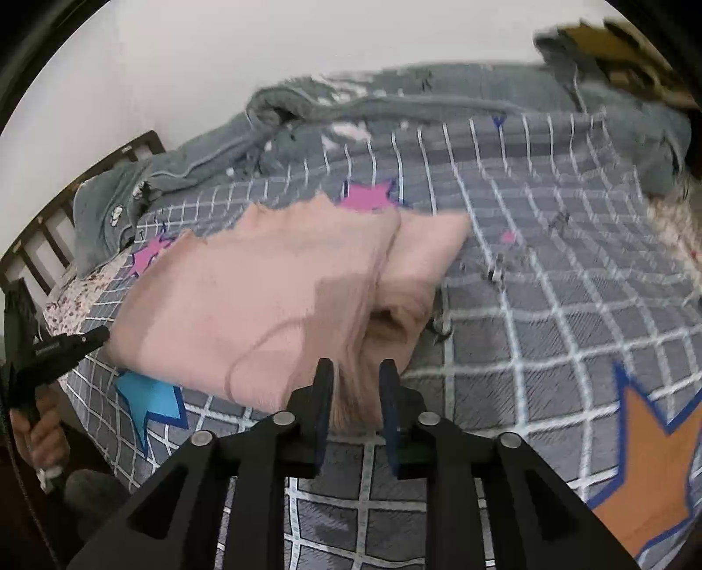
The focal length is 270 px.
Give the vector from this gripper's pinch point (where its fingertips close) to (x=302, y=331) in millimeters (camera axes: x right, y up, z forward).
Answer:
(-34, 17, 31)

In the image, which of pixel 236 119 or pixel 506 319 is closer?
pixel 506 319

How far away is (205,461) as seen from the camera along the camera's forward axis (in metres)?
0.055

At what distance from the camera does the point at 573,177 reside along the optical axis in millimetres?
286

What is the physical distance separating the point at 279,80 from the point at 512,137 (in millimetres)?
785

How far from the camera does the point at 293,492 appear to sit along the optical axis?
0.125m

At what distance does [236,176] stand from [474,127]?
0.472m

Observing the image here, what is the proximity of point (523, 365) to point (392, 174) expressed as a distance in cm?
35.3

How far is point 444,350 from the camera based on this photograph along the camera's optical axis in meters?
0.155

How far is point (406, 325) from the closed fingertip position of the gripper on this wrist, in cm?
4.0

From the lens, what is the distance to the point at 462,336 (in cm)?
15.7

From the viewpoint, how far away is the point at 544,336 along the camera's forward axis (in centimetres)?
13.9

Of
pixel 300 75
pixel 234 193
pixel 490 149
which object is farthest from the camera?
pixel 300 75

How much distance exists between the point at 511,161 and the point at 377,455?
43.4cm

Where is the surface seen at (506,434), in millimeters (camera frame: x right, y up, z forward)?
(47, -42, 67)

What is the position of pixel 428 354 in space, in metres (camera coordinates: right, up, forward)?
(0.044, -0.033, 0.158)

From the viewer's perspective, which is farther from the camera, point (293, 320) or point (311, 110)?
point (311, 110)

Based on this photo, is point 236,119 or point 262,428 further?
point 236,119

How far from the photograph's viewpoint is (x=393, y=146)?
15.13 inches

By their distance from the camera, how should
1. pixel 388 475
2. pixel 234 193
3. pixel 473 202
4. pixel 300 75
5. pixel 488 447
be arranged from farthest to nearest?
pixel 300 75 → pixel 234 193 → pixel 473 202 → pixel 388 475 → pixel 488 447

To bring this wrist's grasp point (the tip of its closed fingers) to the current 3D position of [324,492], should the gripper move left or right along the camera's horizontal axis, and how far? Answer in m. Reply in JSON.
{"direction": "left", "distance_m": 0.019}

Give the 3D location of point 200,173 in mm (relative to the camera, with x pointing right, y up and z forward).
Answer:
(-363, 292, 505)

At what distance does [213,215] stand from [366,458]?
0.521 meters

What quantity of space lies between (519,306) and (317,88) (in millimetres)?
600

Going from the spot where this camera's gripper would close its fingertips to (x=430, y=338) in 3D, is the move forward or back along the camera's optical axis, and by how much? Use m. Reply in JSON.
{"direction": "forward", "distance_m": 0.035}

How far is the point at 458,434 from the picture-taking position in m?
0.070

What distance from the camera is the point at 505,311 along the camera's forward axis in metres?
0.161
